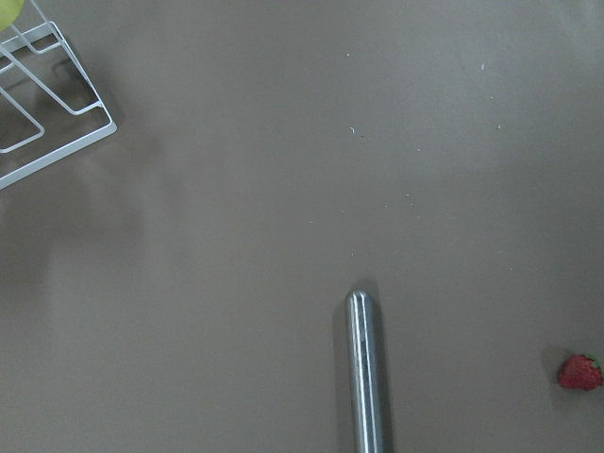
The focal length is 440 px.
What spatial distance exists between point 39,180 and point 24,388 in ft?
0.588

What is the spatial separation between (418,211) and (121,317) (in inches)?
11.25

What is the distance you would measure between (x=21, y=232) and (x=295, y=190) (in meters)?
0.246

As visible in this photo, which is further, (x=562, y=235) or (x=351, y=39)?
(x=351, y=39)

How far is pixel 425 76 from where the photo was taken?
1.506ft

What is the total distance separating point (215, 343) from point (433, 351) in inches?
7.57

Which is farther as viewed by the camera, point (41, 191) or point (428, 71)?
point (428, 71)

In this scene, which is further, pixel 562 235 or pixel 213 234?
pixel 562 235

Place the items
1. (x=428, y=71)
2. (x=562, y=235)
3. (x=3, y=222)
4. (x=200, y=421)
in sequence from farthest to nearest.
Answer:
(x=428, y=71)
(x=562, y=235)
(x=3, y=222)
(x=200, y=421)

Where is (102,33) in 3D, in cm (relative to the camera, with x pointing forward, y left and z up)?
(43.9, 20.1, 19.6)

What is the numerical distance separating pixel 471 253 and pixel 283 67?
26.1 cm

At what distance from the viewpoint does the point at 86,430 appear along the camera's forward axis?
13.84 inches

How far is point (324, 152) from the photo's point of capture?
42.8 centimetres

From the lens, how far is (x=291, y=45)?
454 millimetres

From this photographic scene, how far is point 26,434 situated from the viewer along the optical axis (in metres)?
0.347

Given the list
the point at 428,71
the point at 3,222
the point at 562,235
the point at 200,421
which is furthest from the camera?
the point at 428,71

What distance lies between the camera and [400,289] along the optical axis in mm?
403

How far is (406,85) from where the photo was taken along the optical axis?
1.491ft

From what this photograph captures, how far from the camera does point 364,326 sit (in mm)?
378

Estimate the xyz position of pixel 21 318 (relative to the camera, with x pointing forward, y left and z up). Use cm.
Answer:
(36.8, 23.6, -7.5)

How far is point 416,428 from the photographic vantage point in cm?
37.5

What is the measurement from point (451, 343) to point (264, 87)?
0.302 metres

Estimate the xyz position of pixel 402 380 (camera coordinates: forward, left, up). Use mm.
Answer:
(384, -87, -133)
